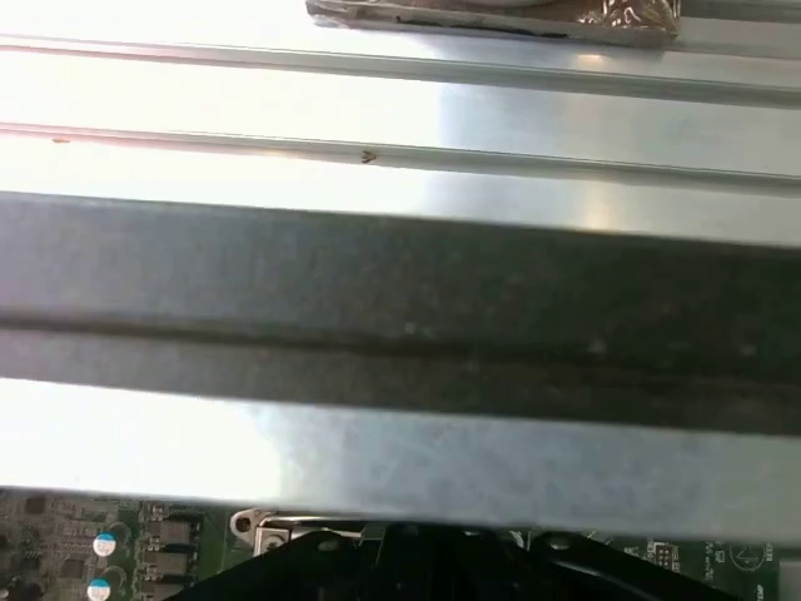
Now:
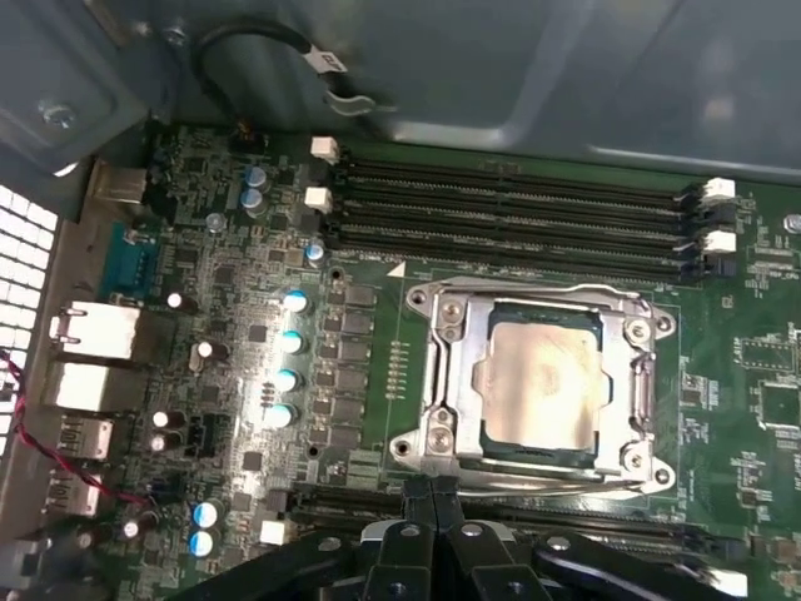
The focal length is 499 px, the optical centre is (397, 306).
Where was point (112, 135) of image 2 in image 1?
out of view
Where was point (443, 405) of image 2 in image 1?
out of view
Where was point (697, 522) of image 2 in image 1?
out of view
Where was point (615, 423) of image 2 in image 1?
out of view
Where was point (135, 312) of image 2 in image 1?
out of view
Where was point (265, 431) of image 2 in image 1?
out of view
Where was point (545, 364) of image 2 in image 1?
out of view
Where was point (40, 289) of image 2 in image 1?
out of view
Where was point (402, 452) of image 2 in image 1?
out of view
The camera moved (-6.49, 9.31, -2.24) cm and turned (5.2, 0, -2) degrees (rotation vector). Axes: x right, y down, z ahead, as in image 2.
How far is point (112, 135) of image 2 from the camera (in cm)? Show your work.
In image 1: out of view, so can't triangulate
Depth by eye ≈ 14.8 cm
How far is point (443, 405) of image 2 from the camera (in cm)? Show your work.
In image 1: out of view, so can't triangulate
Depth by eye ≈ 17.9 cm
